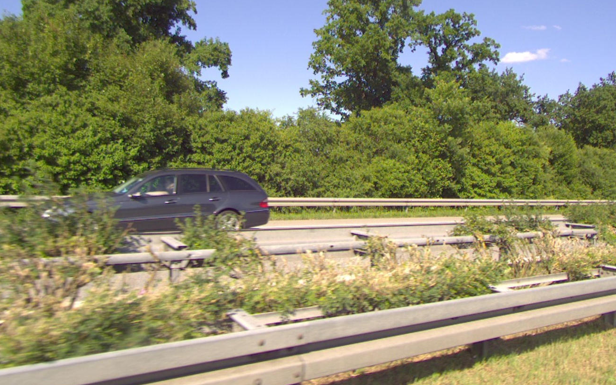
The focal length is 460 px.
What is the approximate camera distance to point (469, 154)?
88.8 feet

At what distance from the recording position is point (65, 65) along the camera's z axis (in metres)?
18.1

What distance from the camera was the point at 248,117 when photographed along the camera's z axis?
2038 cm

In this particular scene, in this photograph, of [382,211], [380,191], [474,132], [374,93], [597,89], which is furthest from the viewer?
[597,89]

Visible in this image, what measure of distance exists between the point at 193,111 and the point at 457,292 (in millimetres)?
18470

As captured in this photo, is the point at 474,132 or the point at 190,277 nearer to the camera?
the point at 190,277

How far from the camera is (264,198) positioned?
1042cm

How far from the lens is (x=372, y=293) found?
2869mm

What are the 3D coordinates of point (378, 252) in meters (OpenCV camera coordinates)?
(0.60, 0.49, 4.01)

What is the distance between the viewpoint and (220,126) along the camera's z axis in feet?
60.7

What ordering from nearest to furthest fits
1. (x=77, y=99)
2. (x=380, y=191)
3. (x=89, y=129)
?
(x=89, y=129) → (x=77, y=99) → (x=380, y=191)

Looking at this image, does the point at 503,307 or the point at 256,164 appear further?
the point at 256,164

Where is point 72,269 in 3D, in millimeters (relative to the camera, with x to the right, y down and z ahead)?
(-1334, 420, 2588)

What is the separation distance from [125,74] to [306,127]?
8145 mm

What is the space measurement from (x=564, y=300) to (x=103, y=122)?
15.3 meters

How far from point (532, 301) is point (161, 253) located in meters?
2.78

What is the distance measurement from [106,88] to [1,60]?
4.23 metres

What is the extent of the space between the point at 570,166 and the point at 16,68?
110 ft

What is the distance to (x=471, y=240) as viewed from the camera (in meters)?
5.06

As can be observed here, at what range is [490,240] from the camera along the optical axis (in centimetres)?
576

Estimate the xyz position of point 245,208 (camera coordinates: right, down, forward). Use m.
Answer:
(-1.38, 0.35, 10.15)

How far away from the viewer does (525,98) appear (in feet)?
162

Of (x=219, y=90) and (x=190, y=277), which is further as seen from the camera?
(x=219, y=90)
